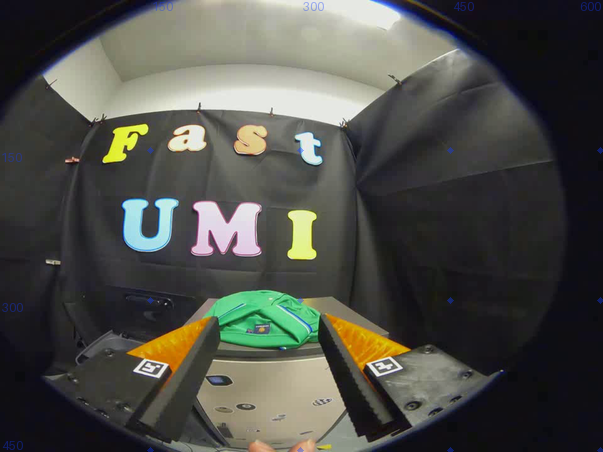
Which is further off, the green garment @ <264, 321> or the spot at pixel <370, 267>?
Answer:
Of the green garment @ <264, 321> and the spot at pixel <370, 267>, the more remote from the camera is the spot at pixel <370, 267>.
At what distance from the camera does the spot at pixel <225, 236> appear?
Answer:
The distance between the lens and the spot at pixel <225, 236> is 984 mm.
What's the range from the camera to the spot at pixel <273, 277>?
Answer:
From where the picture was taken, the spot at pixel <273, 277> is about 1030 mm away.
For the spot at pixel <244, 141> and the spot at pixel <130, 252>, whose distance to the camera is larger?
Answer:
Of the two, the spot at pixel <244, 141> and the spot at pixel <130, 252>, the farther is the spot at pixel <244, 141>.
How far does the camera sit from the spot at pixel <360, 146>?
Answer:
From the lens, the spot at pixel <360, 146> is about 1217 mm away.
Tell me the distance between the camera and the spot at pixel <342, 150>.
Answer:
The camera is separated from the spot at pixel <342, 150> by 1301 mm.
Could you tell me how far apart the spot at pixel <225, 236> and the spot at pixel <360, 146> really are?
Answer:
The Euclidean distance from the spot at pixel <225, 236> to the spot at pixel <360, 146> measures 1038 mm.
